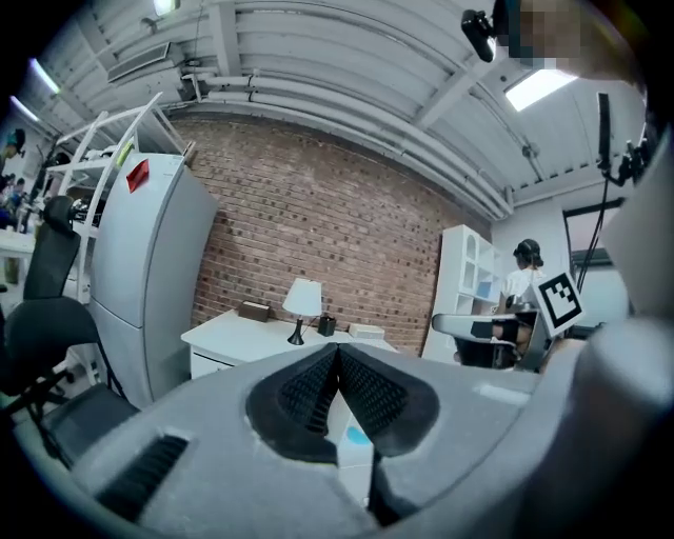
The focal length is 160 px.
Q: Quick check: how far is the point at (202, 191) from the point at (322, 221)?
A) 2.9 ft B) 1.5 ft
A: A
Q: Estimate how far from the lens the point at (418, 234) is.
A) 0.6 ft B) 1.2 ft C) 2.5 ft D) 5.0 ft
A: D
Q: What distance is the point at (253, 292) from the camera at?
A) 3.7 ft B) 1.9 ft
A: A
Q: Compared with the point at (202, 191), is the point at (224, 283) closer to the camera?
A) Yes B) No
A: B
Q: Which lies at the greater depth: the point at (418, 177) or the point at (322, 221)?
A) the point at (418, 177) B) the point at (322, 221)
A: A
